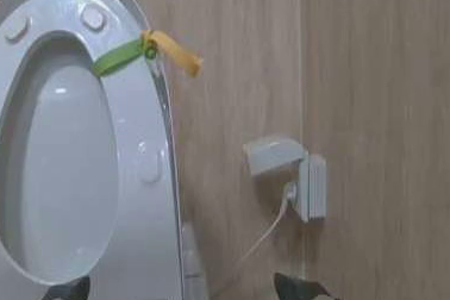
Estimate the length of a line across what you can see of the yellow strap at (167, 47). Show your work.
Actual span ≈ 9.5 cm
Edge pixels: (143, 33), (199, 67)
Span in pixels = √((199 − 143)² + (67 − 33)²) = 66 px
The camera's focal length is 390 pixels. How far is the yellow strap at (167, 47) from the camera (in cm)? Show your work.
Depth = focal length × actual span / span in pixels = 390 × 9.5 / 66 = 56.1 cm
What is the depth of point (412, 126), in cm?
48.3
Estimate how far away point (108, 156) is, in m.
0.64
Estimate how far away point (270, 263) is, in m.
0.91
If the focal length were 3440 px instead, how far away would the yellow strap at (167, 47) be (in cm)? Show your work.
Depth = focal length × actual span / span in pixels = 3440 × 9.5 / 66 = 495.2 cm
